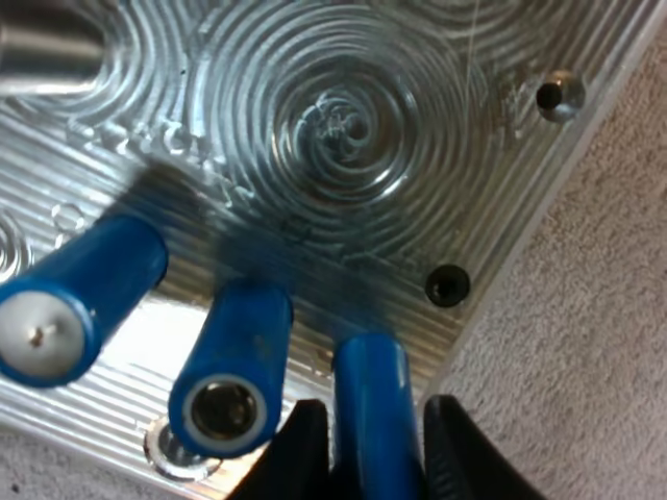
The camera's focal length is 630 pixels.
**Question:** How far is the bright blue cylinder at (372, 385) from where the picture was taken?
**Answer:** About 124 mm.

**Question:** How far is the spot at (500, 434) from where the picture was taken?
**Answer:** About 223 mm.

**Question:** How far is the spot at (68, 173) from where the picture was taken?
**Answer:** About 131 mm.

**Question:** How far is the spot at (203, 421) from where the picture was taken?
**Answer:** About 102 mm.

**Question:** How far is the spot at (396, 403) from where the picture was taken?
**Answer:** About 120 mm.

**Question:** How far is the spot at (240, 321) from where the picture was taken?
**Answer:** About 119 mm.

